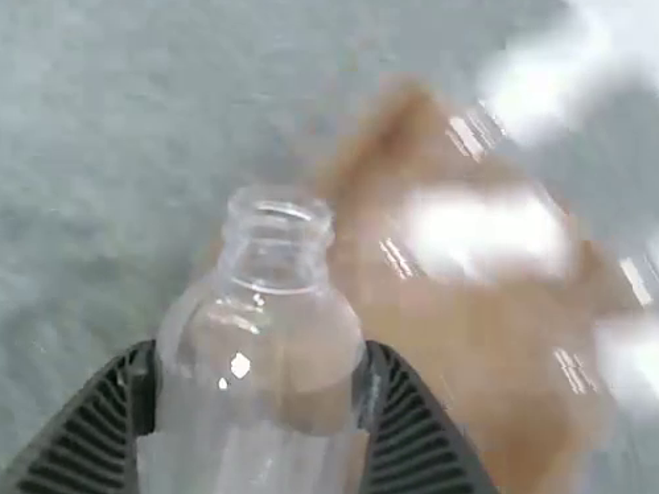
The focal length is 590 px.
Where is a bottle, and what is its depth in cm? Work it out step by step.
Position in the image: (266, 387)
Endpoints: (159, 374), (352, 398)
Size in the image = √((352 − 159)² + (398 − 374)²) = 194 px
Real size ≈ 4.2 cm
Depth = focal length × real size / size in the image = 590 × 4.2 / 194 = 12.8 cm
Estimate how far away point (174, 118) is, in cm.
29.4
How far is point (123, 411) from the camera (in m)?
0.106
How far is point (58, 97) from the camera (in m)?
0.284
